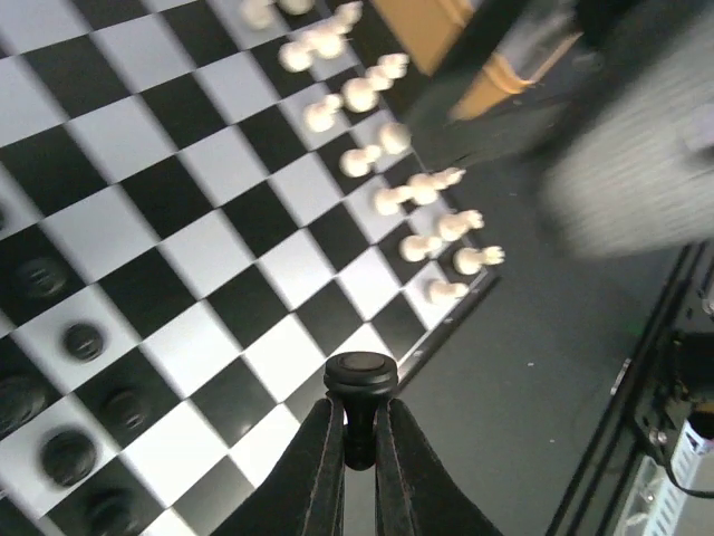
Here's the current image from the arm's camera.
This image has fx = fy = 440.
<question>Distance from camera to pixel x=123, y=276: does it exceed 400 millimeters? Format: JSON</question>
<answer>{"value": false}</answer>
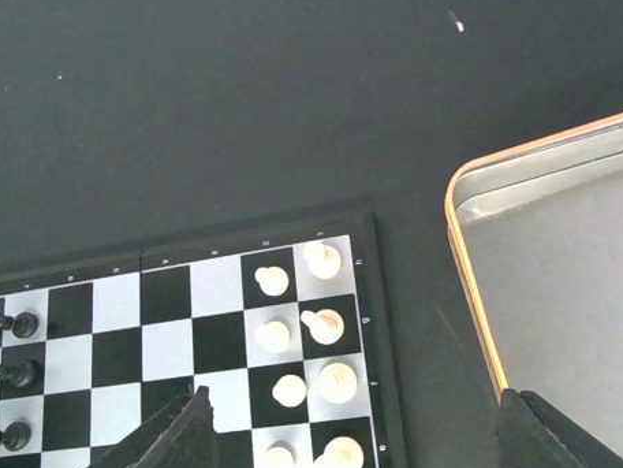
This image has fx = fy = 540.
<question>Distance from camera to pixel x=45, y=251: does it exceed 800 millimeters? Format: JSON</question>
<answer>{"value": false}</answer>
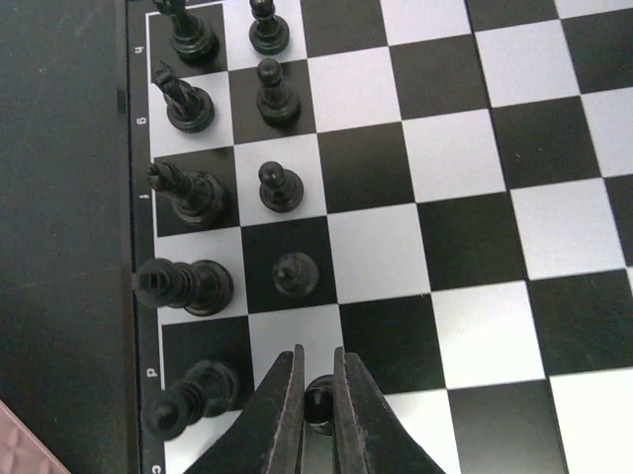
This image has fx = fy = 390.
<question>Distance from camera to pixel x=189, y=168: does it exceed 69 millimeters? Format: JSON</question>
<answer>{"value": true}</answer>
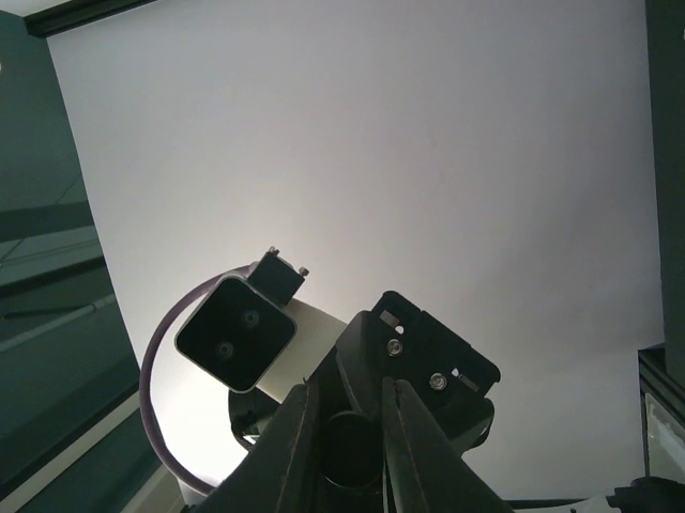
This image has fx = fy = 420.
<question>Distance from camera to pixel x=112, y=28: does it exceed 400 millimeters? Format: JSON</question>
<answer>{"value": true}</answer>
